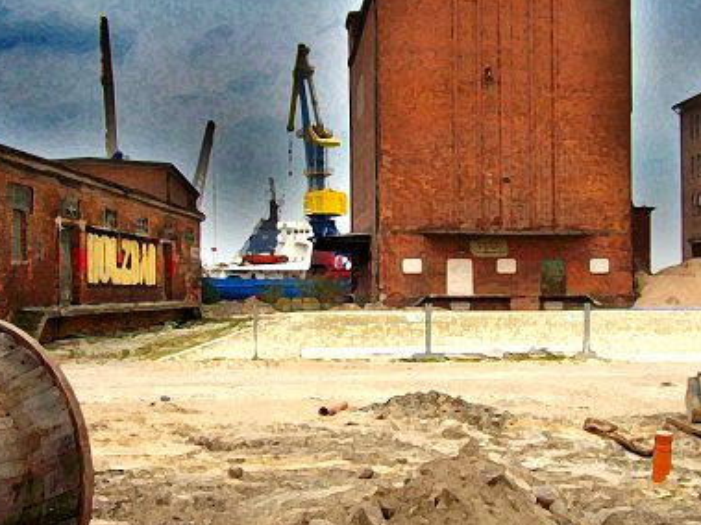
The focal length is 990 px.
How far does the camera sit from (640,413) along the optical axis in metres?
14.4

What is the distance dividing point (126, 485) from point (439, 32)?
34313 mm

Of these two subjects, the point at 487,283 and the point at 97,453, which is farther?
the point at 487,283

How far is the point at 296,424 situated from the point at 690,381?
5.44 metres

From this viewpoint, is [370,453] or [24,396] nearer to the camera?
[24,396]

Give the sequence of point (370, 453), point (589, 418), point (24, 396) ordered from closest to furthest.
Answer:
point (24, 396)
point (370, 453)
point (589, 418)

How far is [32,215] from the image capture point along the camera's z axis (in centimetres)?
2513

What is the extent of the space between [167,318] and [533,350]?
1815cm

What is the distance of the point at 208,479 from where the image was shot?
9.83 metres

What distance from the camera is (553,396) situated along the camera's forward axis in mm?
16001

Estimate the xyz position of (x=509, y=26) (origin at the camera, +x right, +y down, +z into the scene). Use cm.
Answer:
(663, -983, 4117)

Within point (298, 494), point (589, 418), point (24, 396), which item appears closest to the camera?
point (24, 396)

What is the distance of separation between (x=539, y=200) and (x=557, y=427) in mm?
28468

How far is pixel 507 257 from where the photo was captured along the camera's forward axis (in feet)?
133

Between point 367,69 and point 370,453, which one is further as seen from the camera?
point 367,69

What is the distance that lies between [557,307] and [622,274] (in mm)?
3131

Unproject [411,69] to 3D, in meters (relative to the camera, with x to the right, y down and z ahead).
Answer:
(2.54, -8.04, 41.14)

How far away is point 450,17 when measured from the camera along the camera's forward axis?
41.2 metres

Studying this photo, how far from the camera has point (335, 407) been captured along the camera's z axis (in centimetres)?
1429

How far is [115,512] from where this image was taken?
8350mm

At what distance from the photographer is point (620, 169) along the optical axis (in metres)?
41.1

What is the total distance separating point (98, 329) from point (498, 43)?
69.5 feet

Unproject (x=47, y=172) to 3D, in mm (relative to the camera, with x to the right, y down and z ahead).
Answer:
(-7964, -2360, 26129)
